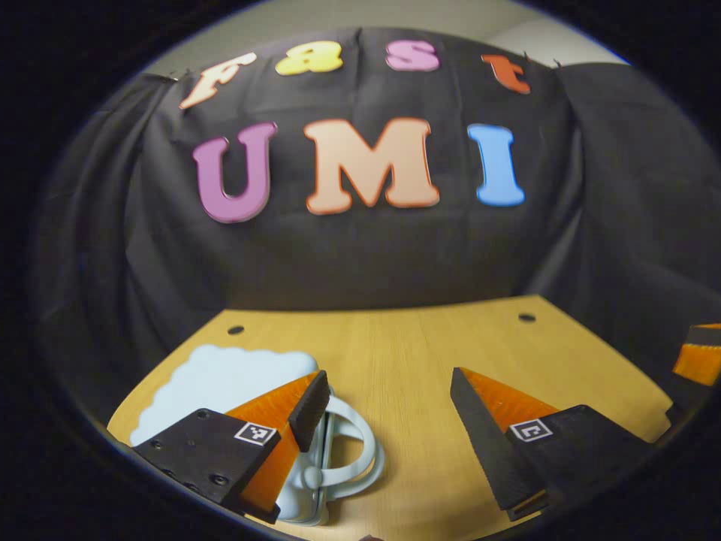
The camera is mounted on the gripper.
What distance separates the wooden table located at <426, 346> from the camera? About 497 millimeters
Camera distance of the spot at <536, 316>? About 508 millimeters
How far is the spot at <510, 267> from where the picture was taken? About 666 millimeters
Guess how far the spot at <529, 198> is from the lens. About 590 millimeters
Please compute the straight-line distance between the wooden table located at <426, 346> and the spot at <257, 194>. About 613 millimeters
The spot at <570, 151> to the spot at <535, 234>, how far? About 438 millimeters
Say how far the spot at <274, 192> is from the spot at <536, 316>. About 805 millimeters
